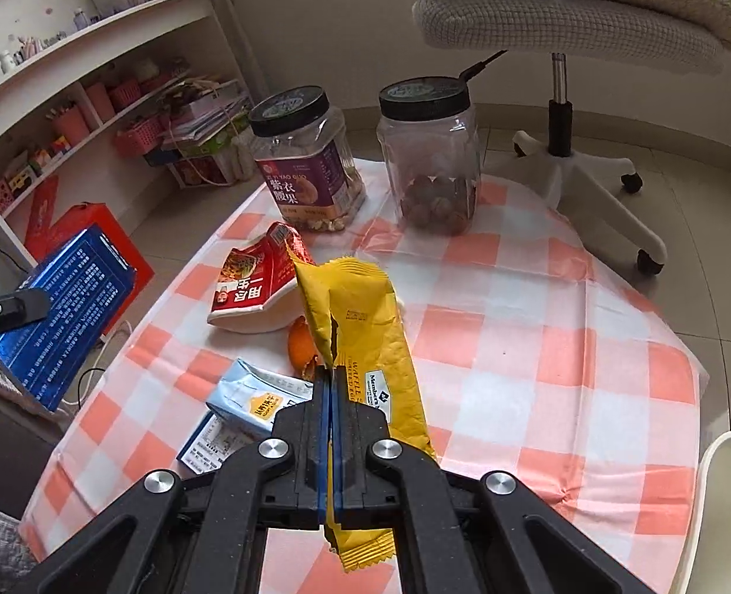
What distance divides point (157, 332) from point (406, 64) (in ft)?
3.654

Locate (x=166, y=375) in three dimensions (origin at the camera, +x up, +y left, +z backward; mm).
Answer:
(-90, 221, -354)

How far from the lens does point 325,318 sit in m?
0.123

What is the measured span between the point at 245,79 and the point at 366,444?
142.7 centimetres

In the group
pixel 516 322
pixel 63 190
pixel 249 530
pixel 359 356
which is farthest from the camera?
pixel 63 190

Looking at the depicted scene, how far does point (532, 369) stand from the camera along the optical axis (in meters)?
0.275

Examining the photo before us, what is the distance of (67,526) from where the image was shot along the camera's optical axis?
0.764 ft

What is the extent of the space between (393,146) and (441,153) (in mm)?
48

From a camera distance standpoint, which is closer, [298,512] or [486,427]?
[298,512]

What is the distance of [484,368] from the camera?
0.289 meters

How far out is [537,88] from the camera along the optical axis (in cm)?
93.8

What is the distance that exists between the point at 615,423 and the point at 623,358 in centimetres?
6.1

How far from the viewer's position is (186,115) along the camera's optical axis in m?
1.004

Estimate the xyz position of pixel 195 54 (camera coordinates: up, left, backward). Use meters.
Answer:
(0.954, 0.645, -1.071)

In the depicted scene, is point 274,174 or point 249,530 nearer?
point 249,530

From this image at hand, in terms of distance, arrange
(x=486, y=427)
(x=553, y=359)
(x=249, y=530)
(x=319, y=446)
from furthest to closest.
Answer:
1. (x=553, y=359)
2. (x=486, y=427)
3. (x=319, y=446)
4. (x=249, y=530)

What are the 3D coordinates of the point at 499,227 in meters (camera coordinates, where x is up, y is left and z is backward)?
(0.078, -0.154, -0.391)

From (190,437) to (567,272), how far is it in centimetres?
39.0

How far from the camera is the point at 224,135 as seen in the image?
3.664 feet

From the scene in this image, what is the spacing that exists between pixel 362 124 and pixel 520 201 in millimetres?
1024

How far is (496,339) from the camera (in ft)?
0.995

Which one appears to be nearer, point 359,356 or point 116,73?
point 359,356

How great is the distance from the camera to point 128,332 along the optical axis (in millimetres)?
825
